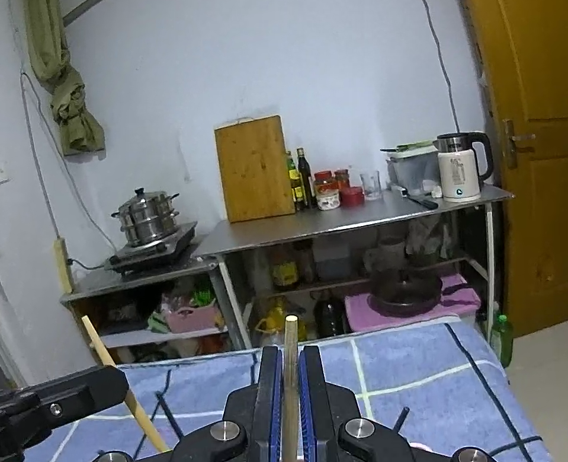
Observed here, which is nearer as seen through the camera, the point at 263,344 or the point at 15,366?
the point at 15,366

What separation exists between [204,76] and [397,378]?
1.516 metres

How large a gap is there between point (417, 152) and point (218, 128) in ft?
2.849

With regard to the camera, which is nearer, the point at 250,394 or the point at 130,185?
the point at 250,394

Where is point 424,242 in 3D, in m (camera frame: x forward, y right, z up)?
(1.510, 0.611, -0.040)

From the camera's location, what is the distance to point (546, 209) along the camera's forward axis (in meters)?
1.227

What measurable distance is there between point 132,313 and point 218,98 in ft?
3.379

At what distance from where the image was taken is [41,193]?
4.312 feet

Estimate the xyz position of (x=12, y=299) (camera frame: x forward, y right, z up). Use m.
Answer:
(1.059, -1.010, -0.225)

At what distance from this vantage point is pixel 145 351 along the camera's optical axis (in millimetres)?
1485

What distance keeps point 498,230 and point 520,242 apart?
0.351 ft

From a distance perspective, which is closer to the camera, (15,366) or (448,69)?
(15,366)

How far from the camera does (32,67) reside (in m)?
1.278

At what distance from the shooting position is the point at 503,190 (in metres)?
1.179

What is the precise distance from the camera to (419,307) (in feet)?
4.170

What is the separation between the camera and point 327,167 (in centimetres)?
161.3

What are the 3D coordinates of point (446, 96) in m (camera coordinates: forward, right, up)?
(1.489, 0.740, 0.634)

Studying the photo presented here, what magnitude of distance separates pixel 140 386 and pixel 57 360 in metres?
0.948

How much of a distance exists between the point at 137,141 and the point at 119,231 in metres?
0.462

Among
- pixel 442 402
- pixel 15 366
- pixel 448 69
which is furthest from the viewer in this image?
pixel 448 69

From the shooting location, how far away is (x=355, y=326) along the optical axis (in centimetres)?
133.4

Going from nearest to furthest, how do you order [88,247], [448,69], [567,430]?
[567,430] → [448,69] → [88,247]

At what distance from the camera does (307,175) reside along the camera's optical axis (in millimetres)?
1575
